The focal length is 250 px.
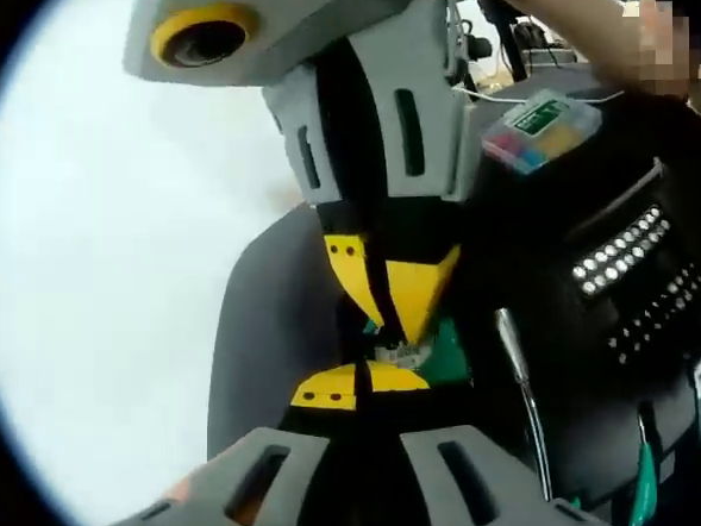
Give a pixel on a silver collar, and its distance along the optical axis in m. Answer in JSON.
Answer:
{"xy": [402, 354], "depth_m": 0.114}

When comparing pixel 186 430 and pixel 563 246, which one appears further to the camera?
pixel 186 430

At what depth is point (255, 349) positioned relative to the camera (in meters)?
0.226

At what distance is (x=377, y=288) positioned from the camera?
11.3 centimetres

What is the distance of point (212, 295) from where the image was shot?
348mm

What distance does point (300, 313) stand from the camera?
205mm

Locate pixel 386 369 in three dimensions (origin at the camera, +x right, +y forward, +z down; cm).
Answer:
(1.5, 9.9, 4.5)

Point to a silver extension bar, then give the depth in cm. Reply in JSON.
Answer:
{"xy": [521, 387], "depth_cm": 7.7}

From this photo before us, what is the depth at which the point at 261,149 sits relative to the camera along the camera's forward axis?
0.610m

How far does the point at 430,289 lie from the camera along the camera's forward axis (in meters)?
0.087

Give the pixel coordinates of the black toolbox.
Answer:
(599, 362)

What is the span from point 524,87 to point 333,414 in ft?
1.173

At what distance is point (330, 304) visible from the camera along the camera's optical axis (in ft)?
0.612

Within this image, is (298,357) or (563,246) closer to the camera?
(563,246)

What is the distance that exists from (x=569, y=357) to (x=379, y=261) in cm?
9.6

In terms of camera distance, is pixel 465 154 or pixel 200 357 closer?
pixel 465 154

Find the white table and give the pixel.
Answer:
[111,268]

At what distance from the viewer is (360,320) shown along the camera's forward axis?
0.140 meters

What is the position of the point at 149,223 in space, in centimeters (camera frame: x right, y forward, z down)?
(-29.6, 28.0, -5.5)

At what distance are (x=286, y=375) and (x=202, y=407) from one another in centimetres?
19.1

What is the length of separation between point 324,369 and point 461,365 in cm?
9.5
